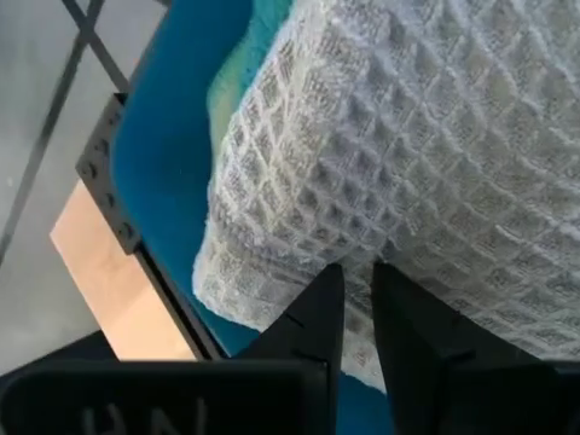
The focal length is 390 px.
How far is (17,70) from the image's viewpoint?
2.05m

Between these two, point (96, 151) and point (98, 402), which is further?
point (96, 151)

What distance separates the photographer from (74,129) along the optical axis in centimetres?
189.0

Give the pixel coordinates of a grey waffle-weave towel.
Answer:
[498,169]

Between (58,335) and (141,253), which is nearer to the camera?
(141,253)

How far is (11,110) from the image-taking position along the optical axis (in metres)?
2.18

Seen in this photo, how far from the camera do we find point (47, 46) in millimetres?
1856

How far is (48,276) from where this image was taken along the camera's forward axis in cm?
234.6

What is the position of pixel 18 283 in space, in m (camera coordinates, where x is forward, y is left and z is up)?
(2.606, 1.721, -0.420)

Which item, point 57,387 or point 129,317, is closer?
point 57,387

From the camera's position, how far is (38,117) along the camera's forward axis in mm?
2047

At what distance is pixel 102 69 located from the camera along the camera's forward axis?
166.8cm

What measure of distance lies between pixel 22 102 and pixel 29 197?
52.1cm

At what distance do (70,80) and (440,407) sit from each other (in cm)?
211.0

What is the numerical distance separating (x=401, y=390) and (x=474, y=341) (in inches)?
0.83

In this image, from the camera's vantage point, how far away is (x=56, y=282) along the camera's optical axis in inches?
91.09

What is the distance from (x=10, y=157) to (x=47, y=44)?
0.80 meters

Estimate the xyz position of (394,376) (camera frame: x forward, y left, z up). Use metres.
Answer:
(0.081, -0.022, -0.034)
